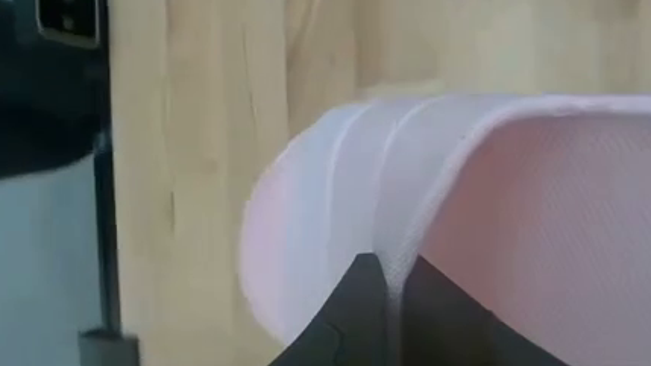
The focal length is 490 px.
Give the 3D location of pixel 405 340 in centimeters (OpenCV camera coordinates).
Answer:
(1.4, 2.8, 8.6)

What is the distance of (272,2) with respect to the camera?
1.002 feet

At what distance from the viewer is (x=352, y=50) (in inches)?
11.10

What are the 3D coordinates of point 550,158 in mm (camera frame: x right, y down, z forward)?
(62, -7, 134)

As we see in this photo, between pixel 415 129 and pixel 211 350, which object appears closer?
pixel 415 129

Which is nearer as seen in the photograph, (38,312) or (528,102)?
(528,102)

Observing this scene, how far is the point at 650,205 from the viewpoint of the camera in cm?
13.0

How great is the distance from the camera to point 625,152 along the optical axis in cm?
12.7

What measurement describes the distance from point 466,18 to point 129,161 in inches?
9.91

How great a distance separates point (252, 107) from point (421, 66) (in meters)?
0.110

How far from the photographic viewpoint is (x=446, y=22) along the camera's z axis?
25.7 centimetres

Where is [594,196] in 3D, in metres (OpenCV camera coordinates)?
(0.074, 0.004, 0.133)

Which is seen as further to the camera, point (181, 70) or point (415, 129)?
point (181, 70)

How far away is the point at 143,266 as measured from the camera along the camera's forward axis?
360 mm

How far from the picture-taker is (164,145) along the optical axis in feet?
1.140

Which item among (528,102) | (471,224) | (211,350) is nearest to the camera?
(528,102)

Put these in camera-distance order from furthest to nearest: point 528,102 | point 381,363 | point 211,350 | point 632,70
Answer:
point 211,350 > point 632,70 > point 528,102 > point 381,363

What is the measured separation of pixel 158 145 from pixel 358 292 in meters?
0.297

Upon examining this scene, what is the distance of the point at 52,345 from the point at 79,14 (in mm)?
1581

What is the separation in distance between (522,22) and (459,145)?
0.174m

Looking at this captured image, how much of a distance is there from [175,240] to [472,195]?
255 millimetres

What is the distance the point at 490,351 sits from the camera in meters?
0.063

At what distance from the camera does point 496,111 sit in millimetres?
101
